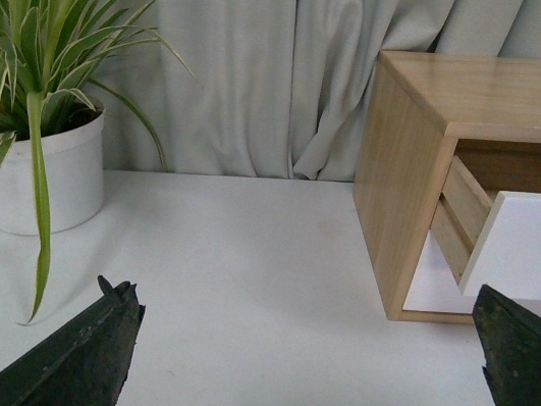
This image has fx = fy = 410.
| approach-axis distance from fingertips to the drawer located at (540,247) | 12.7 centimeters |
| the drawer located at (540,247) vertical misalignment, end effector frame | 7.0 centimeters down |
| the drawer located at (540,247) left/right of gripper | right |
